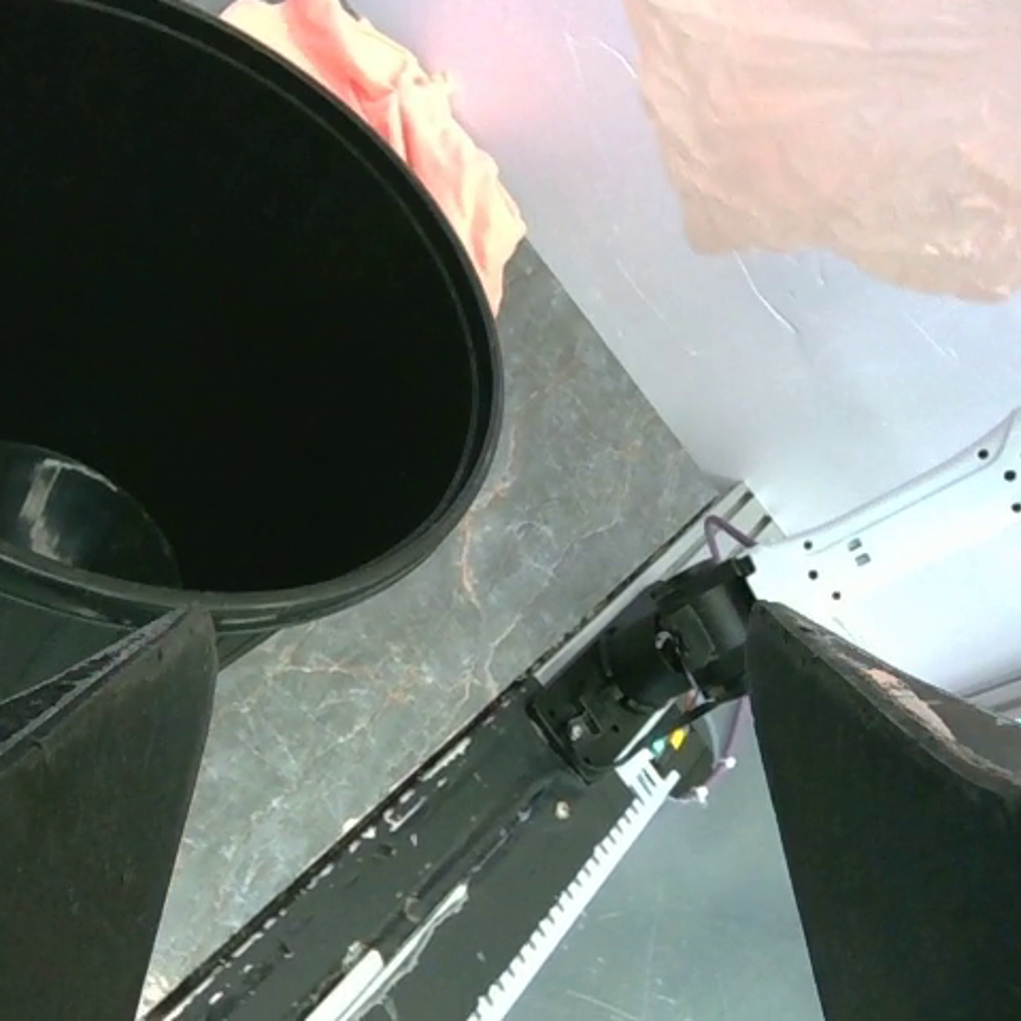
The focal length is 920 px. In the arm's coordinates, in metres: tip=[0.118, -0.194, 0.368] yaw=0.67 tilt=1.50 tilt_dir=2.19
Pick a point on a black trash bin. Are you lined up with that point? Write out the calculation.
Black trash bin: pixel (77, 286)
Spot straight below the gripper: (16, 950)
Gap right in the picture ~ -0.068 m (as if seen from straight overhead; perspective puts the point's pixel right of the landing spot)
Gap up in the picture ~ 0.249 m
Picture right, in the arm's axes = (cos(yaw), sin(yaw)) = (cos(0.67), sin(0.67)) = (0.784, 0.621)
Picture up, in the arm's axes = (-sin(yaw), cos(yaw)) = (-0.621, 0.784)
Move = gap right * picture right + gap up * picture up = -0.068 * (0.784, 0.621) + 0.249 * (-0.621, 0.784) = (-0.208, 0.153) m
Goal = tip + move = (0.118, -0.194) + (-0.208, 0.153) = (-0.090, -0.041) m
Length of the move = sqrt((-0.208)**2 + 0.153**2) = 0.258 m
Lined up (within 0.02 m)? 0.258 >= 0.02, so no
